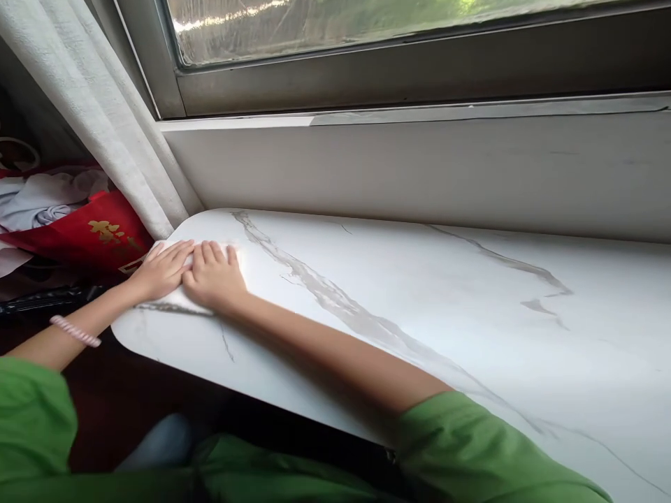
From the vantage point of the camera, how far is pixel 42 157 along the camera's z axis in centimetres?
24.2

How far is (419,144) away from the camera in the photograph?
388 millimetres

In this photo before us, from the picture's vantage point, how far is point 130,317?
227mm

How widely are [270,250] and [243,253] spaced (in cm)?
4.8

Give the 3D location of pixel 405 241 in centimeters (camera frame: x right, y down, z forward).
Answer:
(10.1, -2.0, 46.9)

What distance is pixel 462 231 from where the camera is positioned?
1.683 ft

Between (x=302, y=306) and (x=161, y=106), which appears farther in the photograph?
(x=161, y=106)

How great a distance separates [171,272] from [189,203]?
25.5 centimetres

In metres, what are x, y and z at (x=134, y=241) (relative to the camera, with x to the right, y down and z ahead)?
(-0.365, -0.031, 0.327)

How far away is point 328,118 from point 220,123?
164mm

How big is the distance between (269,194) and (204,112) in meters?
0.249

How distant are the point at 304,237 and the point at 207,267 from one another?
19.5 centimetres

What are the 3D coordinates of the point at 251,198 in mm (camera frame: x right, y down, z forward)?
(-146, -141, 428)

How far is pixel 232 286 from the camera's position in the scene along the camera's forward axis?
0.873ft

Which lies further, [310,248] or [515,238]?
[515,238]

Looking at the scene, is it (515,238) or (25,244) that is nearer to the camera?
(25,244)

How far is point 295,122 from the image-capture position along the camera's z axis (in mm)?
345

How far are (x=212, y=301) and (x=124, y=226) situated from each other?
0.265 m

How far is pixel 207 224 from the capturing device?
40.3 centimetres

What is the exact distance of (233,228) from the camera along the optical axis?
0.409 m

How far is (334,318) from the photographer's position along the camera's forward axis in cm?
32.1
